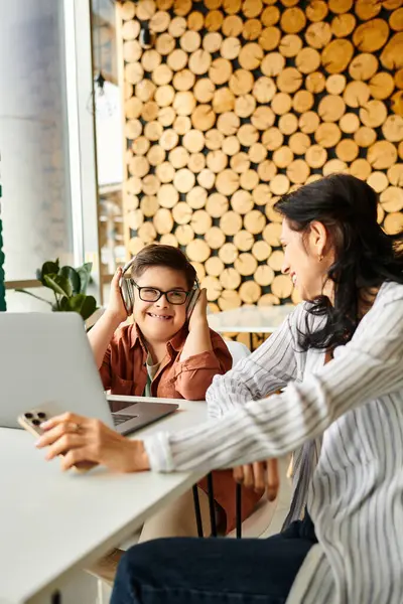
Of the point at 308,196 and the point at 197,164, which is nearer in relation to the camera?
the point at 308,196

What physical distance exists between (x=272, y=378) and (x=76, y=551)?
82 centimetres

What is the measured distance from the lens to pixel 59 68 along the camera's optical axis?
398cm

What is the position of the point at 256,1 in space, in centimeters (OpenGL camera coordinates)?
(35, 191, -400)

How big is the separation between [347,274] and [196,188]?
127 inches

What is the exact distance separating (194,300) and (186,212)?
2.68 metres

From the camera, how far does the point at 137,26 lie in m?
4.36

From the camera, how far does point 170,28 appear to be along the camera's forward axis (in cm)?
425

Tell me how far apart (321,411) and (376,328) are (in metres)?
0.16

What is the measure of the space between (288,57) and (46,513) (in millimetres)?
3738

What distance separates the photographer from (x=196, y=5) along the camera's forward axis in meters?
4.18

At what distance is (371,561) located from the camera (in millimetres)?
903

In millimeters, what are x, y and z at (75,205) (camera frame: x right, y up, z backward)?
(-832, 633, -4145)

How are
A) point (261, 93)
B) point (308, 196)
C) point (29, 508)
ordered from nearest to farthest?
point (29, 508) < point (308, 196) < point (261, 93)

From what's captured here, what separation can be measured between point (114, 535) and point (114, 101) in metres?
4.11

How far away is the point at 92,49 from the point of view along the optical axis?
409cm

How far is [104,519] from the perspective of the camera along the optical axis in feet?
2.54

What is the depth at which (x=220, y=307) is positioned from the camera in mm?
4262

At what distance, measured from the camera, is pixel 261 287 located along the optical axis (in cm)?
415

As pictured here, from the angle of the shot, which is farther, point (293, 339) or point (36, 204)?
point (36, 204)

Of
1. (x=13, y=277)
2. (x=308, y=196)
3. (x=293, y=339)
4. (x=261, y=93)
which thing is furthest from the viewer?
(x=261, y=93)

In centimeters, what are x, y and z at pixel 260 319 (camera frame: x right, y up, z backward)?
(32, -10, -345)

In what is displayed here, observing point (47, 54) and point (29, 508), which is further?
point (47, 54)
